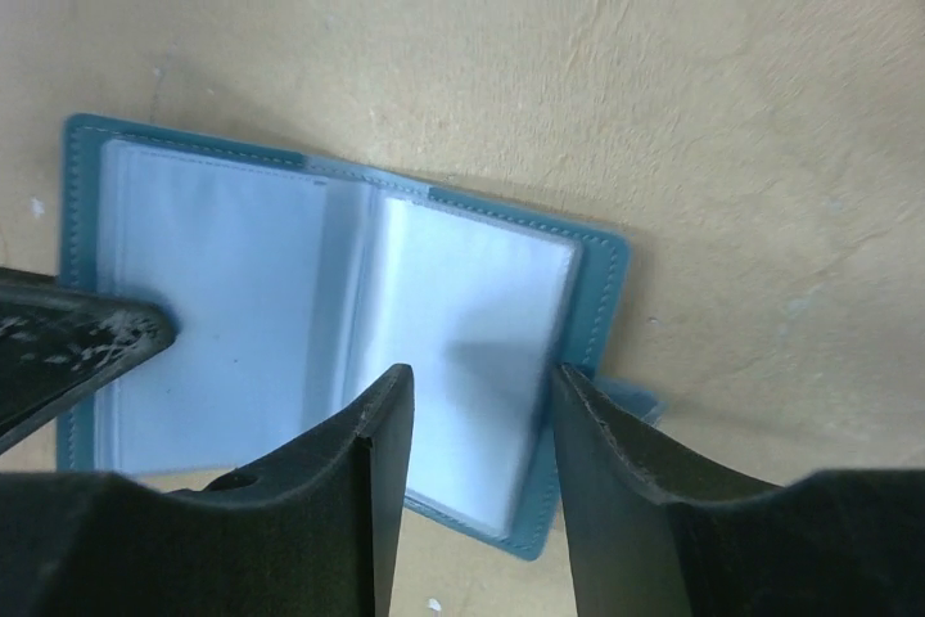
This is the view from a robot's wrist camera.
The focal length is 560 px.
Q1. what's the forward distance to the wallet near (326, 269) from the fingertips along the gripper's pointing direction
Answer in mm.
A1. 35 millimeters

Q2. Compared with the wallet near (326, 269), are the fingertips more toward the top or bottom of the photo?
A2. bottom

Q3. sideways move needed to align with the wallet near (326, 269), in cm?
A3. 5 centimeters to the left

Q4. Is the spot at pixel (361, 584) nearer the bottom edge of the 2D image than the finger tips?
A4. yes

